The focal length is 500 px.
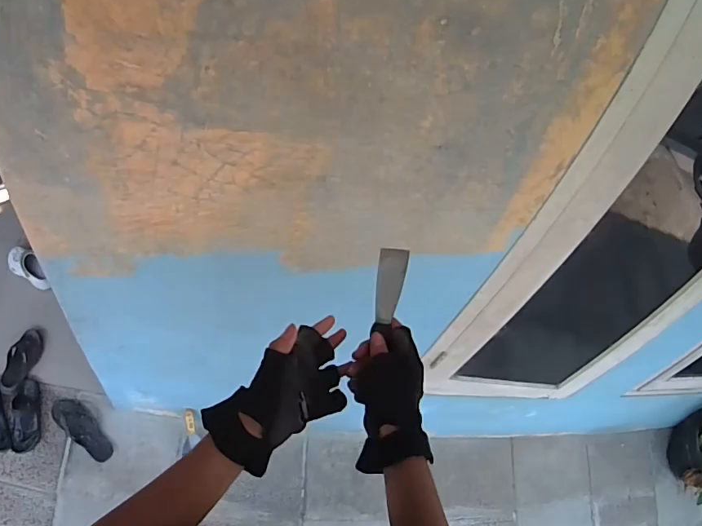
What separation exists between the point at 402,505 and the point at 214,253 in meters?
0.51

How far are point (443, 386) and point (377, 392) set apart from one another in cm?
78.7

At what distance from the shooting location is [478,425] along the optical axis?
164.1 centimetres

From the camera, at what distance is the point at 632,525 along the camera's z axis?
1.71 meters

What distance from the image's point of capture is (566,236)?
806 millimetres

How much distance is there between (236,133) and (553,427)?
1.62 metres

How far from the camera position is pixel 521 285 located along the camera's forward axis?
93.6 centimetres

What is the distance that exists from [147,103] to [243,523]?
1.33m

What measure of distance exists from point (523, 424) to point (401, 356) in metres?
1.36

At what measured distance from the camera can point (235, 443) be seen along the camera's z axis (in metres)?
0.49

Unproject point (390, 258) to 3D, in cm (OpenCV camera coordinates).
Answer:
(4.9, -0.6, 62.8)

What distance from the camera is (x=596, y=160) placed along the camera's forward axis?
0.66 meters

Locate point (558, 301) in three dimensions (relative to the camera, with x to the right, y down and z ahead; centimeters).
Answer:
(95.1, 16.8, 214.2)

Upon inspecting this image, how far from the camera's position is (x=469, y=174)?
2.240ft

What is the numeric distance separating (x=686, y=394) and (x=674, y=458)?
52.6 centimetres

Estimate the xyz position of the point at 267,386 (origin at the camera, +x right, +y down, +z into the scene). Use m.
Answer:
(-0.083, 0.127, 0.502)

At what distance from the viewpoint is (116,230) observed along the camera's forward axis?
0.74 meters

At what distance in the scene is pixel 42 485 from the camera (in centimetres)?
127.6
